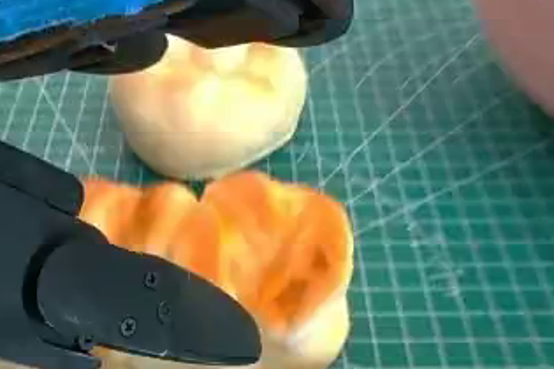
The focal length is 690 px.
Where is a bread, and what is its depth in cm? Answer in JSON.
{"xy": [203, 113], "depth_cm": 24.0}
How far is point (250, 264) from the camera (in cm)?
17.7
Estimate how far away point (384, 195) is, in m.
0.254
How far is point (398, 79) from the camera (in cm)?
30.6
